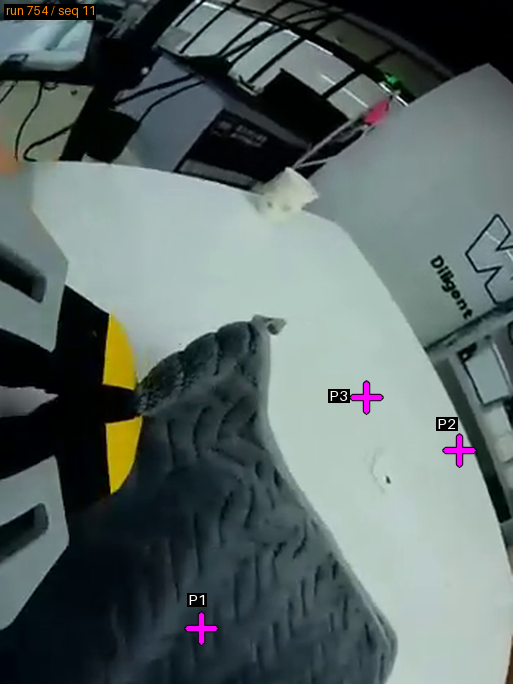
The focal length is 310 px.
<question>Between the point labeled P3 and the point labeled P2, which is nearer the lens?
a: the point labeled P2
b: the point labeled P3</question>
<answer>b: the point labeled P3</answer>
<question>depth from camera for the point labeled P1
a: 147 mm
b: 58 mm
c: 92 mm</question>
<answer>c: 92 mm</answer>
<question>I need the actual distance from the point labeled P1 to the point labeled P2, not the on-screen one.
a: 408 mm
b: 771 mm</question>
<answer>b: 771 mm</answer>
